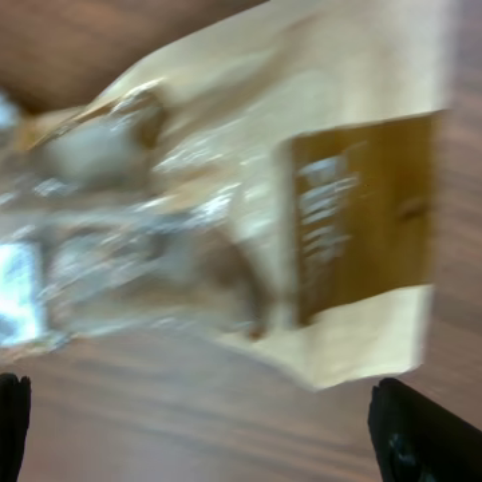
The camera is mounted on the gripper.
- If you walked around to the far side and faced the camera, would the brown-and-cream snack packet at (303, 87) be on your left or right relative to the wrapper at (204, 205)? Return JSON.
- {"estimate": "left"}
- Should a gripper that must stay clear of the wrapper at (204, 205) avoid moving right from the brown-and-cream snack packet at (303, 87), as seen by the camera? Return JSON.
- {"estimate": "no"}
